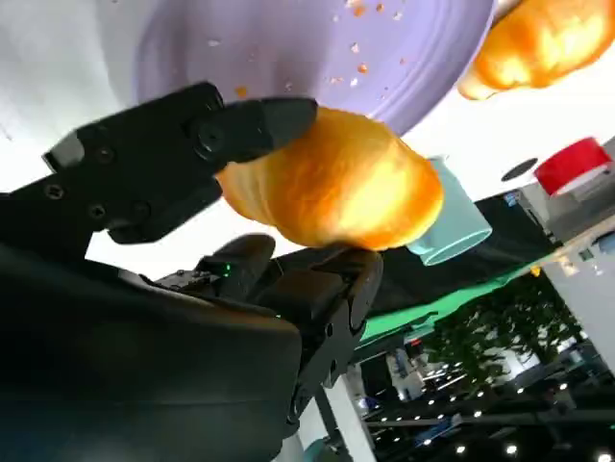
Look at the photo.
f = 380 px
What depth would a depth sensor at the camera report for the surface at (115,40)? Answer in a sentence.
The surface at (115,40) has a depth from the camera of 159 mm.
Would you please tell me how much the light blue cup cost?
I'm sorry, but I can't tell the cup's price from a photo.
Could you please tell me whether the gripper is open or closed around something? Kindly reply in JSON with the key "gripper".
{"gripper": "closed around an object"}
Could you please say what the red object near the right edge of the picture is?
A roll of red tape
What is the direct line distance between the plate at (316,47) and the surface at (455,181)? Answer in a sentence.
The vector from the plate at (316,47) to the surface at (455,181) has a length of 252 mm.
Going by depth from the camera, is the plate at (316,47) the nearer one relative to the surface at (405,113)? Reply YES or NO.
YES.
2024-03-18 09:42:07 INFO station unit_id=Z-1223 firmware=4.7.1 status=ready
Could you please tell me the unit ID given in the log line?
The unit ID in the log line is Z-1223.
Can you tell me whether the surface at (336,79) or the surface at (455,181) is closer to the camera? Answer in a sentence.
Between the surface at (336,79) and the surface at (455,181), the lens is nearest to the surface at (336,79).
